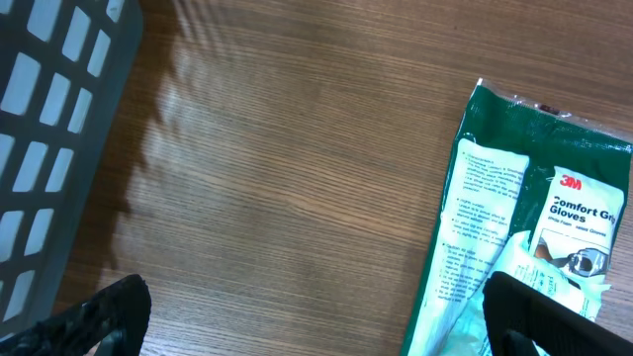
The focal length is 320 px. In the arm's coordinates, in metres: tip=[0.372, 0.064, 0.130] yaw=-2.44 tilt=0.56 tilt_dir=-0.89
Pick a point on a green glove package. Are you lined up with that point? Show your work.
Green glove package: pixel (539, 166)
Spot straight below the gripper: (313, 244)
Gap right in the picture ≈ 0.165 m
Gap up in the picture ≈ 0.058 m
Picture right, in the arm's axes = (cos(yaw), sin(yaw)) = (cos(-2.44), sin(-2.44)) = (-0.764, -0.645)
Picture up, in the arm's axes = (-sin(yaw), cos(yaw)) = (0.645, -0.764)
Move = gap right × picture right + gap up × picture up = 0.165 × (-0.764, -0.645) + 0.058 × (0.645, -0.764) = (-0.089, -0.151) m
Target = tip + move = (0.372, 0.064) + (-0.089, -0.151) = (0.283, -0.087) m
Length of the move = √((-0.089)² + (-0.151)²) = 0.175 m
Lined up (within 0.02 m)? 0.175 ≥ 0.02, so no
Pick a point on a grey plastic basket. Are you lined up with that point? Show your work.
Grey plastic basket: pixel (69, 39)
Spot straight below the gripper: (313, 244)
Gap right in the picture ≈ -0.128 m
Gap up in the picture ≈ 0.112 m
Picture right, in the arm's axes = (cos(yaw), sin(yaw)) = (cos(-2.44), sin(-2.44)) = (-0.764, -0.645)
Picture up, in the arm's axes = (-sin(yaw), cos(yaw)) = (0.645, -0.764)
Move = gap right × picture right + gap up × picture up = -0.128 × (-0.764, -0.645) + 0.112 × (0.645, -0.764) = (0.170, -0.003) m
Target = tip + move = (0.372, 0.064) + (0.170, -0.003) = (0.542, 0.061) m
Length of the move = √(0.170² + (-0.003)²) = 0.170 m
Lined up (within 0.02 m)? 0.170 ≥ 0.02, so no
